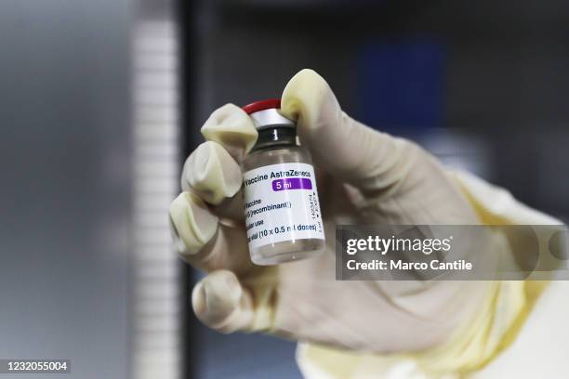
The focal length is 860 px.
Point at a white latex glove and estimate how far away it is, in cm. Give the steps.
Position in the image: (346, 198)
Opposite edges: (184, 173), (480, 301)
Size in pixels = sqrt((480 - 184)^2 + (301 - 173)^2) = 322 px
Physical size: about 12.2 cm
Distance = focal length * physical size / size in pixels = 860 * 12.2 / 322 = 32.6 cm
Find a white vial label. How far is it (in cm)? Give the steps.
Position in the image: (282, 204)
Opposite edges: (279, 241), (284, 163)
Size in pixels = sqrt((284 - 279)^2 + (241 - 163)^2) = 78 px
Physical size: about 2.4 cm
Distance = focal length * physical size / size in pixels = 860 * 2.4 / 78 = 26.5 cm
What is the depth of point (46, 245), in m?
0.353
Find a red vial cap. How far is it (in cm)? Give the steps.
Position in the image: (262, 105)
Opposite edges: (243, 109), (280, 102)
Size in pixels = sqrt((280 - 243)^2 + (109 - 102)^2) = 38 px
Physical size: about 1.2 cm
Distance = focal length * physical size / size in pixels = 860 * 1.2 / 38 = 27.2 cm
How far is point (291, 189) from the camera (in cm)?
26.5
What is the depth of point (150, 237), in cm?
39.0
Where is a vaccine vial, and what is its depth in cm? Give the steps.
Position in the image: (280, 191)
Opposite edges: (269, 100), (287, 260)
Size in pixels = sqrt((287 - 269)^2 + (260 - 100)^2) = 161 px
Physical size: about 5.0 cm
Distance = focal length * physical size / size in pixels = 860 * 5.0 / 161 = 26.7 cm
